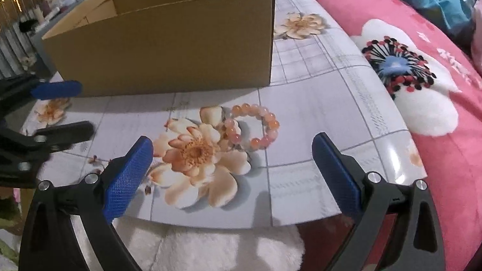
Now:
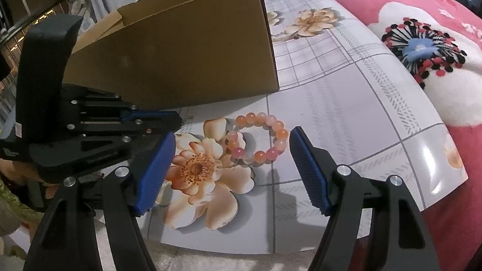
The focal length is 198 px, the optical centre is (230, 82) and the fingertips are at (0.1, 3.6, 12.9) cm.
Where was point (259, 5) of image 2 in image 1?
[270, 13]
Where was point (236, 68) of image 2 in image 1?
[236, 63]
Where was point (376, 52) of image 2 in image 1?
[357, 63]
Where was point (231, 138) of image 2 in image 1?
[228, 125]
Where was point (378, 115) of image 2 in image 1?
[355, 116]
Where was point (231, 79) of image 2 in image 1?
[226, 72]
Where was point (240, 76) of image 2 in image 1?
[238, 70]
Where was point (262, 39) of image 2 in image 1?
[264, 41]
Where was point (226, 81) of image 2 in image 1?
[220, 73]
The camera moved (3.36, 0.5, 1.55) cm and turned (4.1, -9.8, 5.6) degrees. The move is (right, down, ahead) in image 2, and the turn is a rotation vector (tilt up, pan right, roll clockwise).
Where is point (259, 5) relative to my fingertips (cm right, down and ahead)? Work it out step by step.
Match in image 1: (270, 13)
Lens distortion: small
Without the rotation = (270, 13) rotated by (-4.1, 9.8, -5.6) degrees = (299, 20)
Parallax in x = 299 - 259 = 40 px
Pixels from centre = 299 - 230 = 69 px
Depth = (focal length * move right - pixels from centre * move ahead) / parallax = (198 * 3.36 - 69 * 1.55) / 40 = (665.28 - 106.95) / 40 = 558.33 / 40 = 14.0 cm
Right of the camera: about 2.1 cm
Down from the camera: about -5.7 cm
From the fingertips = (right, down, depth) - fingertips = (2.1, -5.7, 14.0) - (0.1, 3.6, 12.9) = (2.0, -9.3, 1.1) cm
Between the fingers? no
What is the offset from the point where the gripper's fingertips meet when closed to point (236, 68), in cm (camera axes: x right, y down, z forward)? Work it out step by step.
Match in image 1: (236, 63)
Lens distortion: small
Without the rotation = (236, 63) rotated by (-4.1, 9.8, -5.6) degrees = (269, 75)
Parallax in x = 269 - 236 = 33 px
Pixels from centre = 269 - 230 = 39 px
Depth = (focal length * move right - pixels from centre * move ahead) / parallax = (198 * 3.36 - 39 * 1.55) / 33 = (665.28 - 60.45) / 33 = 604.83 / 33 = 18.3 cm
Right of the camera = (x - centre x) * depth / focal length = (236 - 230) * 18.3 / 198 = 0.6 cm
Down from the camera = (y - centre y) * depth / focal length = (68 - 82) * 18.3 / 198 = -1.3 cm
From the fingertips = (right, down, depth) - fingertips = (0.6, -1.3, 18.3) - (0.1, 3.6, 12.9) = (0.5, -4.9, 5.4) cm
Between the fingers? no
